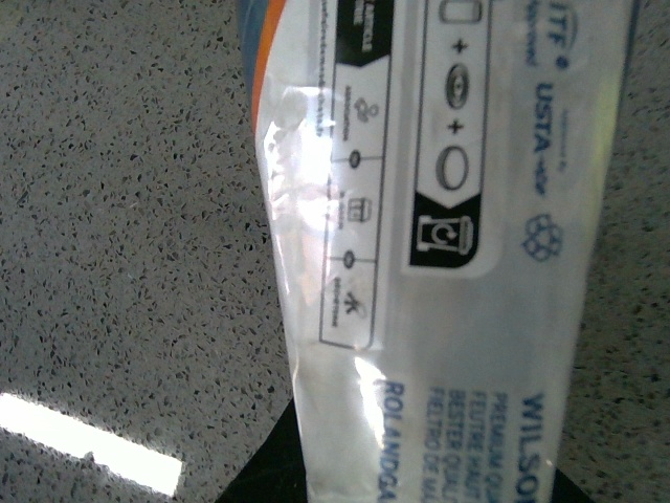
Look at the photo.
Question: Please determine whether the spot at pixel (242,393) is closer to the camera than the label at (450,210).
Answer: no

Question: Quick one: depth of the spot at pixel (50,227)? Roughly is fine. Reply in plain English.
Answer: The spot at pixel (50,227) has a depth from the camera of 173 mm.

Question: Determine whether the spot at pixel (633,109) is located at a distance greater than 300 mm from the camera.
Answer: no

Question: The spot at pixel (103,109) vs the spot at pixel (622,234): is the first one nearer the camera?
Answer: no

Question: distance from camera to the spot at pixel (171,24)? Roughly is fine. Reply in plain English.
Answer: The camera sees the spot at pixel (171,24) at a depth of 170 mm.

